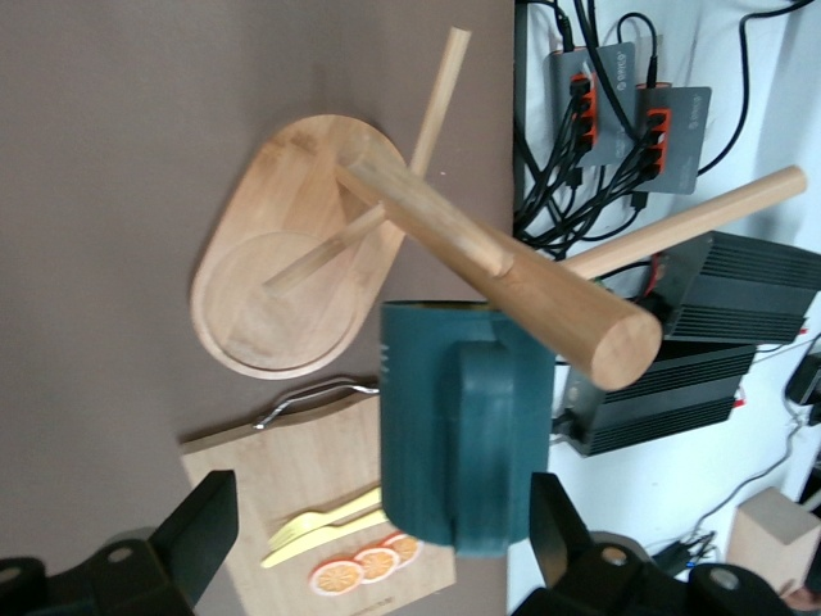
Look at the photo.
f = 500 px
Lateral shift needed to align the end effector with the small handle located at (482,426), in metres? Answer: 0.03 to the right
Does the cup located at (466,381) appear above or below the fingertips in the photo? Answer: above
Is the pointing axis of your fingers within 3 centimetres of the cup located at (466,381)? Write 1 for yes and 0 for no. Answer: 0
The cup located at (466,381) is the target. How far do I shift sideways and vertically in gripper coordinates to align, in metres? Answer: 0.03 to the right, then 0.04 up
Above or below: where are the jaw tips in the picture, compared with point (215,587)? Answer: above
